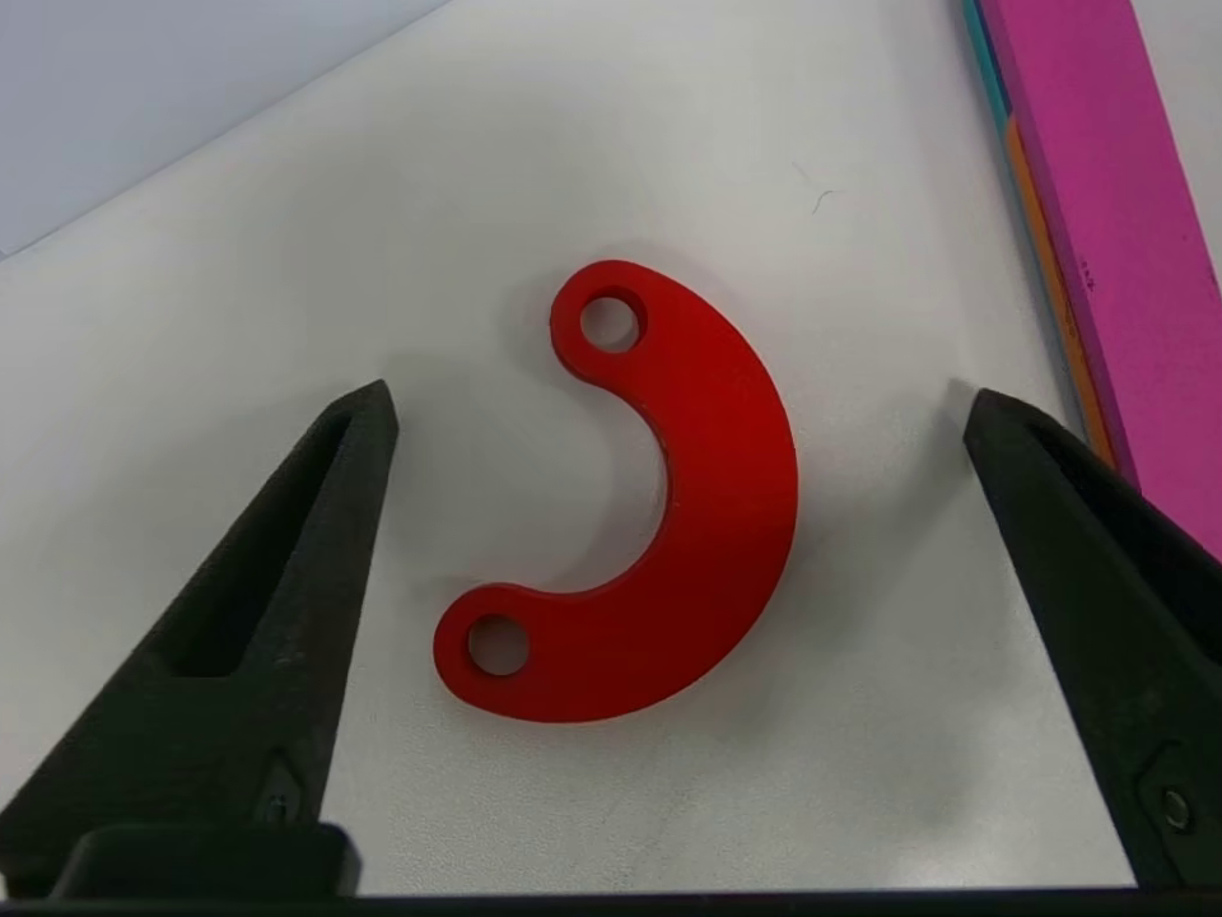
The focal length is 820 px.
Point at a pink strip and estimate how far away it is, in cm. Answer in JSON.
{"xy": [1133, 256], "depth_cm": 12.0}
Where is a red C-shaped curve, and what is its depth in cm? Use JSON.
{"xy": [629, 638], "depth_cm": 12.1}
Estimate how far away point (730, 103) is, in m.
0.13
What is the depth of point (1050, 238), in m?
0.12
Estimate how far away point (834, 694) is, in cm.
12.3
